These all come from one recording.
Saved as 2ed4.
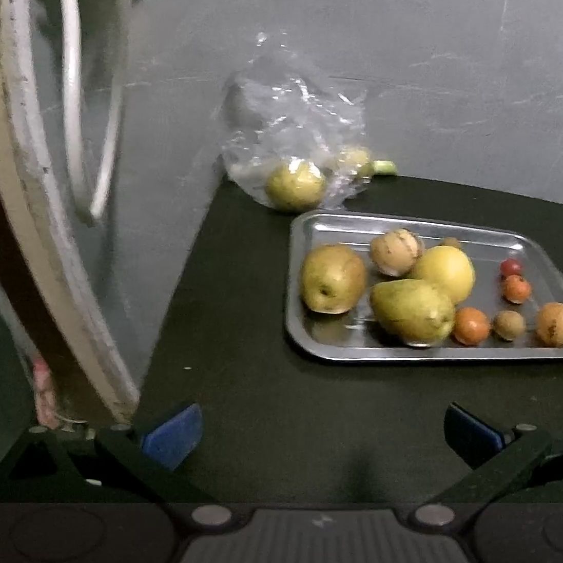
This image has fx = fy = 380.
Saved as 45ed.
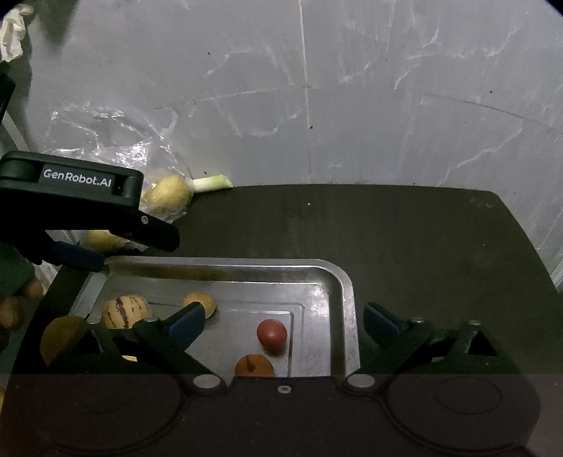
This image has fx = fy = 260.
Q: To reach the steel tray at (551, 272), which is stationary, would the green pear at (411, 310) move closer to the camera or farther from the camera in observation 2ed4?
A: farther
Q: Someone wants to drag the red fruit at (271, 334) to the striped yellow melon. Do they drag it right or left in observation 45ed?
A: left
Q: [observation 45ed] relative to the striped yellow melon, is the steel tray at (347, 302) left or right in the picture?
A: right
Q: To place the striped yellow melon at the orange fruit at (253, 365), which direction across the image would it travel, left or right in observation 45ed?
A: right
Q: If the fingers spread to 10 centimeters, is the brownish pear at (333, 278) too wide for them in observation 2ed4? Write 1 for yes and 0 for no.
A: 0
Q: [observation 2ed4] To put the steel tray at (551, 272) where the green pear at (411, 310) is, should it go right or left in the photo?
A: left
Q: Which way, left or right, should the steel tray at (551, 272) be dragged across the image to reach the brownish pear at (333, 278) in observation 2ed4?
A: left
